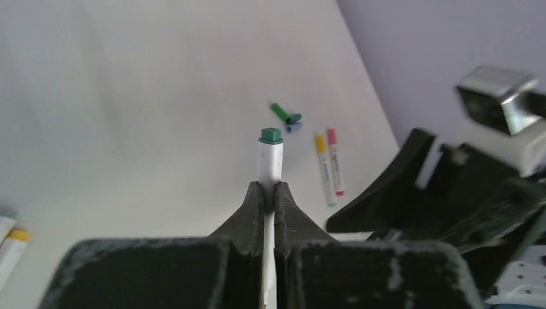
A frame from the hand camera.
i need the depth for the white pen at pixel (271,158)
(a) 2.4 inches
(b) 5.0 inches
b

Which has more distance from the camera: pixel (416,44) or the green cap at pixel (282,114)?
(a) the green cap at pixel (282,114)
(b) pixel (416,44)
b

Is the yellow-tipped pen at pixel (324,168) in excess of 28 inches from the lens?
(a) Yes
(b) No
b

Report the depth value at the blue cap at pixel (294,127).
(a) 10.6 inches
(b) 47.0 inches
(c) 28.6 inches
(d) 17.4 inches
d

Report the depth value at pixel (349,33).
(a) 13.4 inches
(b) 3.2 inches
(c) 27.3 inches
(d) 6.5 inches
c

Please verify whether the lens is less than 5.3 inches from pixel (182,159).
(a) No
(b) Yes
a

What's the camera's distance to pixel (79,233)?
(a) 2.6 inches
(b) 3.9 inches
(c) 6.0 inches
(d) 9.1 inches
d

